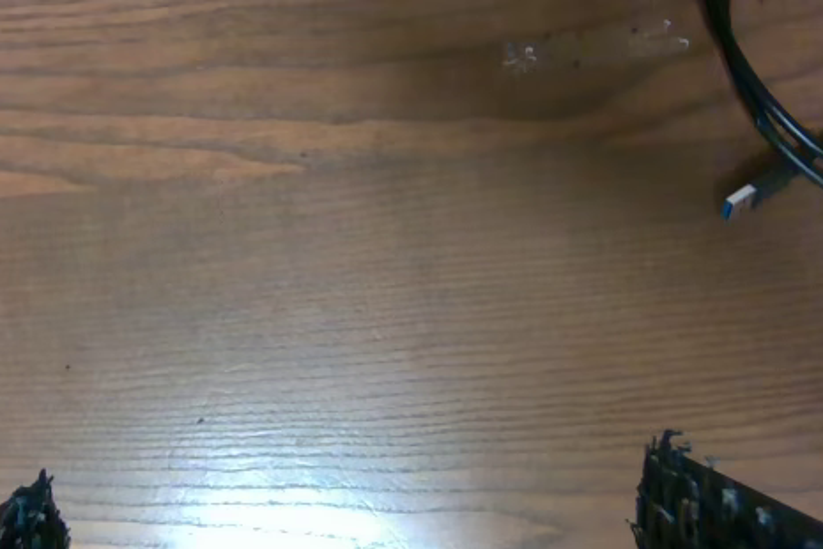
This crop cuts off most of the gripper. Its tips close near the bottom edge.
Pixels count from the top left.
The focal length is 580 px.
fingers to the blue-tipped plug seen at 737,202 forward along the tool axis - 18 centimeters
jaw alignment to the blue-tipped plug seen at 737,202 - right 18 centimeters; up 1 centimeter
